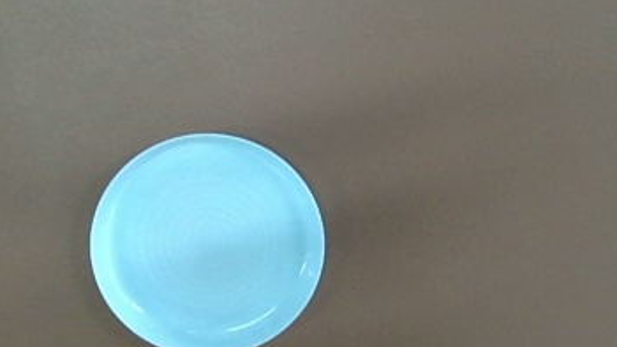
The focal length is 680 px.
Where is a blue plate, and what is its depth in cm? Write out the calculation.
Position in the image: (205, 229)
Edges: (90, 245), (323, 245)
Apparent span = 323 - 90 = 233 px
True span ≈ 18.4 cm
Distance = focal length × true span / apparent span = 680 × 18.4 / 233 = 53.7 cm
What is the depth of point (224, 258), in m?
0.561
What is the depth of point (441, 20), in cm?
53.5
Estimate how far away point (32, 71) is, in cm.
51.3
